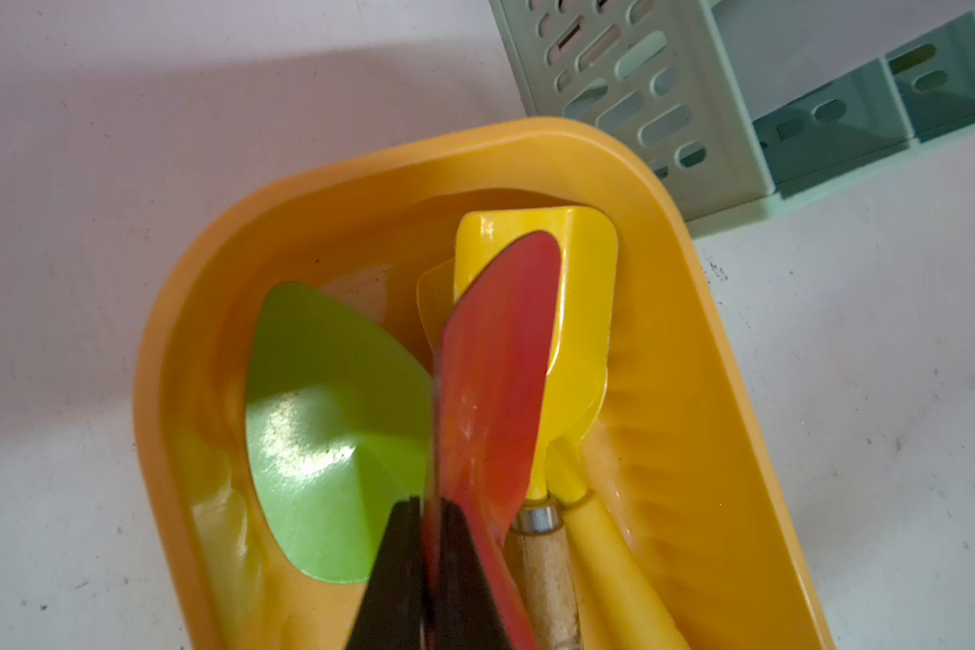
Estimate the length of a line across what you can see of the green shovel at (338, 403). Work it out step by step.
Actual span ≈ 9.1 cm
Edges: (327, 582), (345, 304)
Span in pixels = √((345 - 327)² + (582 - 304)²) = 279 px
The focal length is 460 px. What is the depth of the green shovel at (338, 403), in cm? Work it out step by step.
Distance from the camera = focal length · actual span / span in pixels = 460 · 9.1 / 279 = 15.0 cm
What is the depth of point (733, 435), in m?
0.148
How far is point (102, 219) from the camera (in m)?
0.154
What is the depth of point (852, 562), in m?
0.245
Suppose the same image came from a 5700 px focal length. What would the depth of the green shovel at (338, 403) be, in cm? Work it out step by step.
Distance from the camera = focal length · actual span / span in pixels = 5700 · 9.1 / 279 = 185.9 cm
